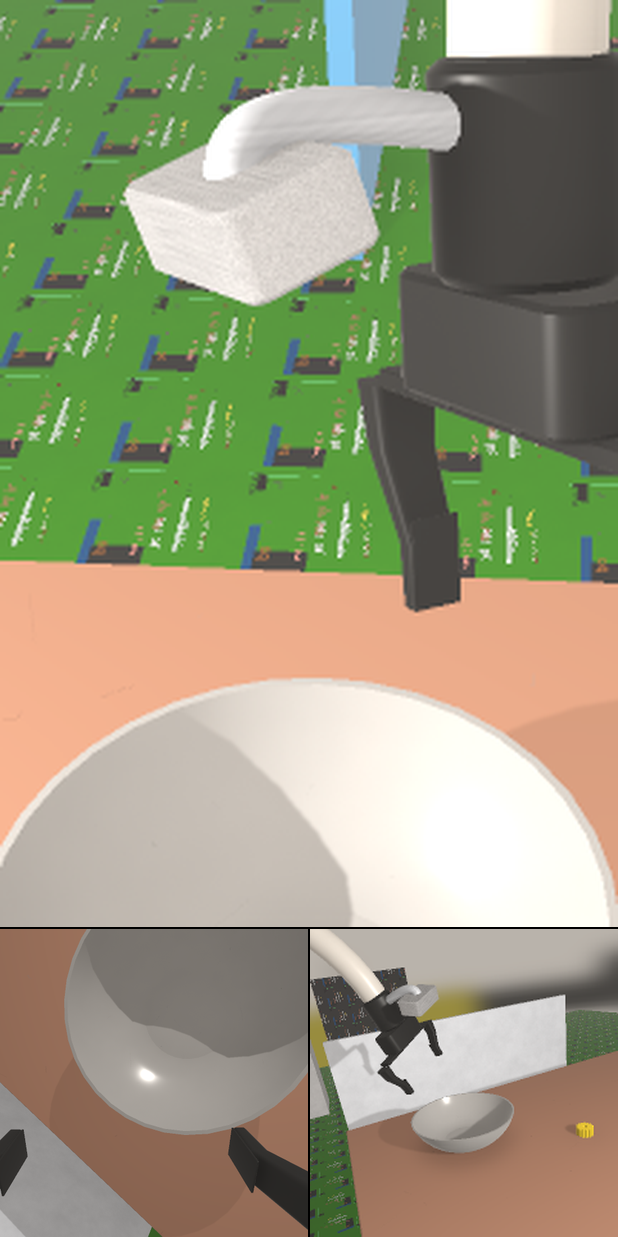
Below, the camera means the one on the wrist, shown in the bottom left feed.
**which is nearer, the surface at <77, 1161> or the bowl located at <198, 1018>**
bowl located at <198, 1018>

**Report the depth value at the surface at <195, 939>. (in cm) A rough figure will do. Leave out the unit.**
22

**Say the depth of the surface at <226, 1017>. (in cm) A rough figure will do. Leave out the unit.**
23

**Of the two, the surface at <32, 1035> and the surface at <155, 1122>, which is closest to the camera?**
surface at <155, 1122>

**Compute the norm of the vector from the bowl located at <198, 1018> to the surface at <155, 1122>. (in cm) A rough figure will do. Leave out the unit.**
10

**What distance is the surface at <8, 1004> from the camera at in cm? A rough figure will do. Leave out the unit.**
29

